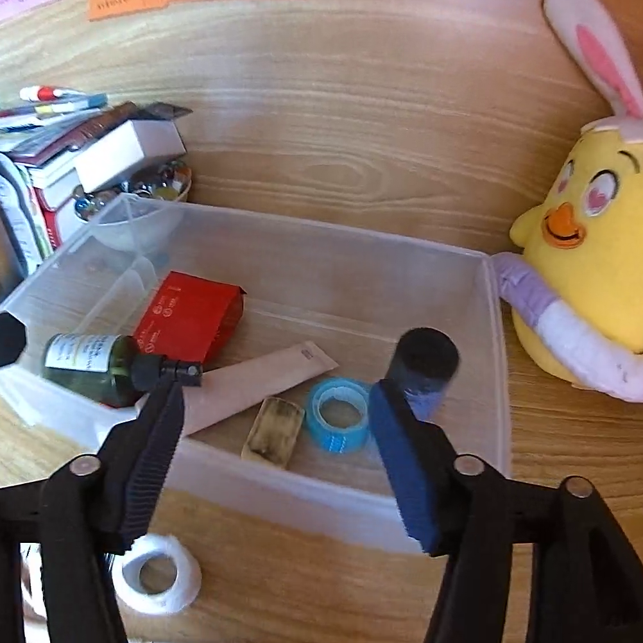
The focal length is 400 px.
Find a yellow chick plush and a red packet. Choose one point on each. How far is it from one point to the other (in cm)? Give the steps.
Yellow chick plush: pixel (610, 274), depth ≈ 15.2 cm
Red packet: pixel (193, 314), depth ≈ 25.1 cm
Gap across the image ≈ 22.9 cm
Depth gap = 25.1 − 15.2 = 9.9 cm
Straight-line distance = √(gap across the image² + depth gap²) = √(22.9² + 9.9²) = 24.9 cm
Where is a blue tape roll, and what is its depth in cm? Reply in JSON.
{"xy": [336, 439], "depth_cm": 19.5}
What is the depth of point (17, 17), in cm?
29.1
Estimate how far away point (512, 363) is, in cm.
24.1
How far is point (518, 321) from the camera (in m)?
0.22
